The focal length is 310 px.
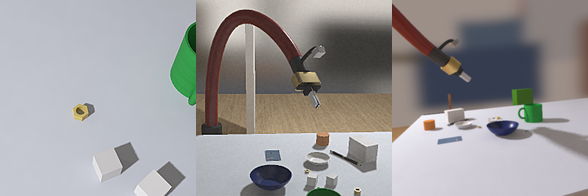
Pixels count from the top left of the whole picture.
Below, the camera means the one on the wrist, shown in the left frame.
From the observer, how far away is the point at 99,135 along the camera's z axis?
41.5cm

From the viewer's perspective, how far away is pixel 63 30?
51.7 centimetres

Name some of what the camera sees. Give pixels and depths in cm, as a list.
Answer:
- nut (79, 108): 43.1 cm
- cube (152, 188): 35.2 cm

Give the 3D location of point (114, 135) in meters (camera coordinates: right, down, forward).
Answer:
(0.022, 0.049, 0.417)

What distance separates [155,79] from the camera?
473 mm

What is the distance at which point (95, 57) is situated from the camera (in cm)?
48.9

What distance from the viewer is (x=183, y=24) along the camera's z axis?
0.545 m

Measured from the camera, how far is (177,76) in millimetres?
451

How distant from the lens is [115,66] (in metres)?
0.482

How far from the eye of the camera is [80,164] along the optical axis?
0.392m
